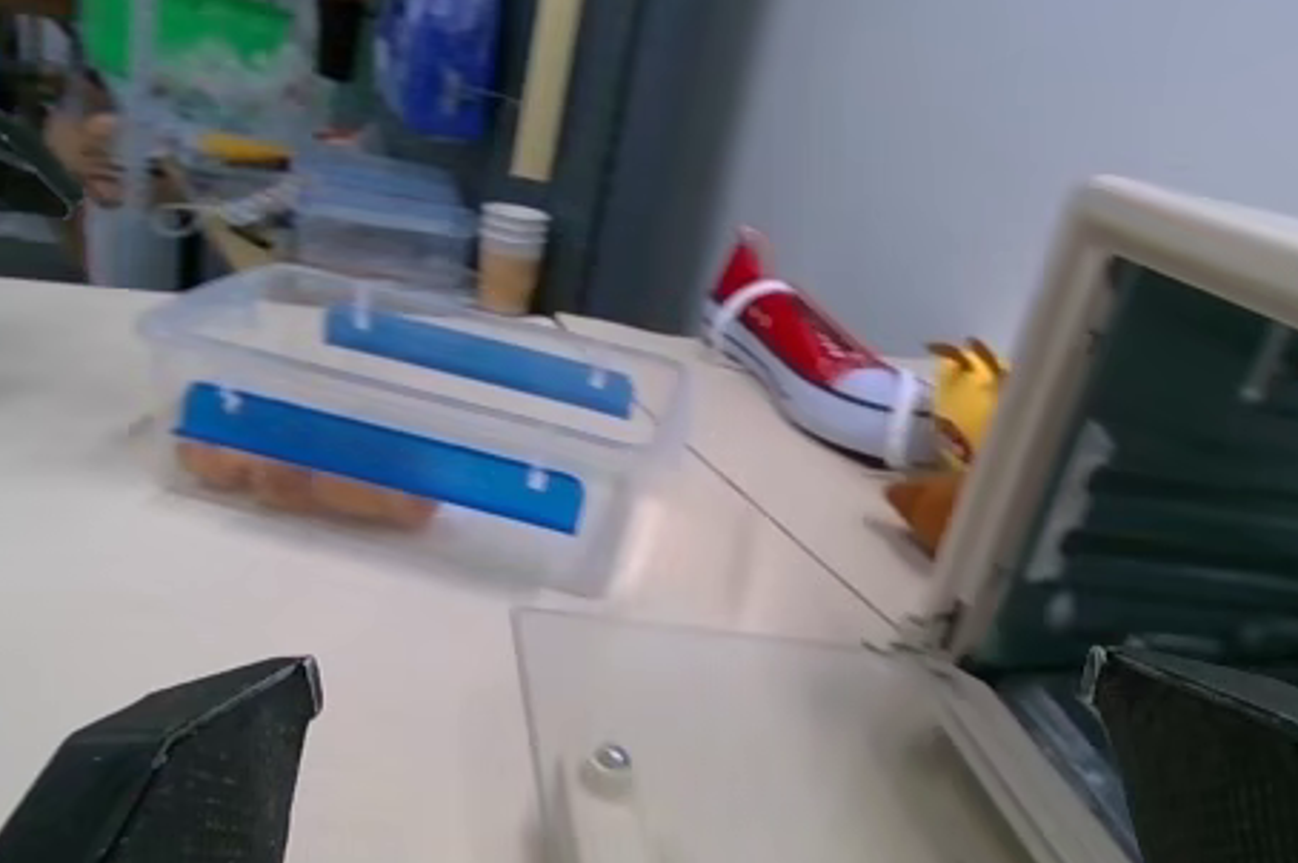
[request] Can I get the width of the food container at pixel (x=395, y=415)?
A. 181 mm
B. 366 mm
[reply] A
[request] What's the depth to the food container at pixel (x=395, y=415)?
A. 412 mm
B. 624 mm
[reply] A
